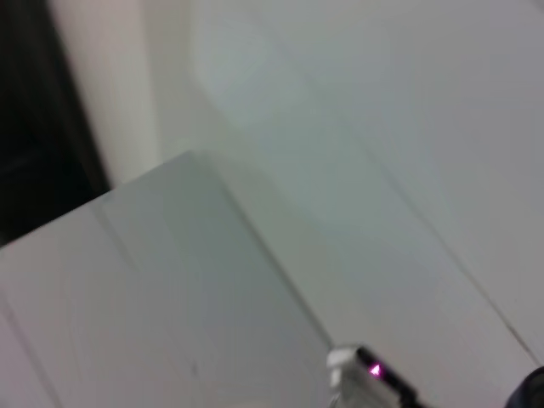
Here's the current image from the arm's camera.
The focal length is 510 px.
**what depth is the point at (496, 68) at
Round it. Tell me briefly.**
The point at (496, 68) sits about 0.6 metres away.

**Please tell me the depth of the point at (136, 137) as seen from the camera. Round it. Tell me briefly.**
About 2.3 metres.

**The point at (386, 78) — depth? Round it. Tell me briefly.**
Roughly 0.7 metres.

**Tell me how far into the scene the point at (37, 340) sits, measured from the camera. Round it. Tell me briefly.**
It's 1.5 metres away.

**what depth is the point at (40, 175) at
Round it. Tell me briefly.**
I'd say 4.1 metres.

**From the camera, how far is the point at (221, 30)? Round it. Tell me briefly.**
It's 1.1 metres away.

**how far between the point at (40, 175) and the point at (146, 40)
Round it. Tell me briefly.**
They're about 3.0 metres apart.

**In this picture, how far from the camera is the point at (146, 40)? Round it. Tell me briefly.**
About 1.5 metres.

